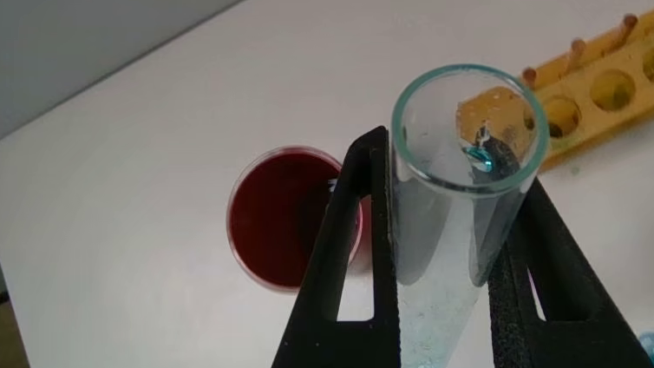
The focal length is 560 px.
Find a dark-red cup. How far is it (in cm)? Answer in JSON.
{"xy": [280, 191], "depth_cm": 36.2}
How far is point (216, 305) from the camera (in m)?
0.418
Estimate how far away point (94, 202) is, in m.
0.452
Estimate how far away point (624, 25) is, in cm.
30.5
